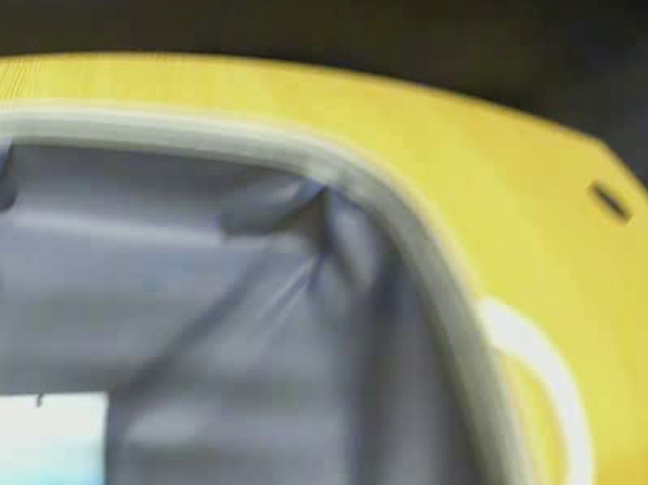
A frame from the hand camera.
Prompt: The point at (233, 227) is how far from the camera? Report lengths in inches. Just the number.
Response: 9.5

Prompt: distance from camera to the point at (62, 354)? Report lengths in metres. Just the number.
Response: 0.180

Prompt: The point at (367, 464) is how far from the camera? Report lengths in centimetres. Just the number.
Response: 19.9

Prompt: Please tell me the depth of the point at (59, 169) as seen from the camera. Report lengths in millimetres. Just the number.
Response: 198

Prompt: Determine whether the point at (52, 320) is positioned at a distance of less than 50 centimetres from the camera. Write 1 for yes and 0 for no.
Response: 1

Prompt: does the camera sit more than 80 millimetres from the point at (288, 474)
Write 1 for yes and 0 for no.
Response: 1

